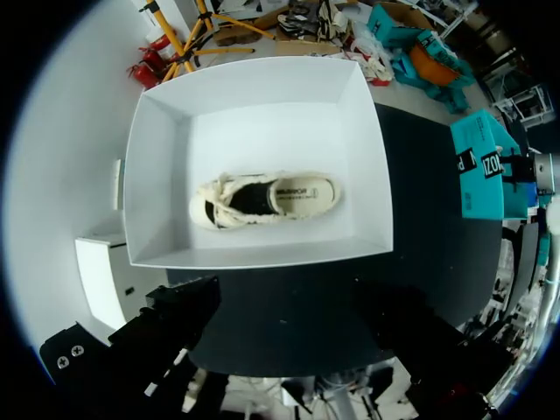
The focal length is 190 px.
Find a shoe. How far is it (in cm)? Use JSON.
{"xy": [230, 201], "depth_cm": 27.9}
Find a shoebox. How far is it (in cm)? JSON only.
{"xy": [271, 114], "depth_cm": 33.8}
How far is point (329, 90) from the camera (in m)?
0.293
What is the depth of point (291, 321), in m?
0.345
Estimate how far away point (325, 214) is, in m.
0.342
